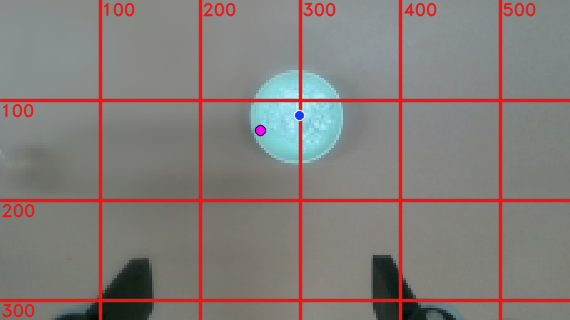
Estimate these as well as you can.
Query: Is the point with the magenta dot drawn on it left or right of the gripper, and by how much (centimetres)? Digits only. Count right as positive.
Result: -2.6
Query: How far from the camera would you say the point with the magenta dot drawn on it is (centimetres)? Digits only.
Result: 56.8
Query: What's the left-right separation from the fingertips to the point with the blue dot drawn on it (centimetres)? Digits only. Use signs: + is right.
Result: +3.3
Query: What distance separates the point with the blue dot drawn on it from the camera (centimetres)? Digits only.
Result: 57.0
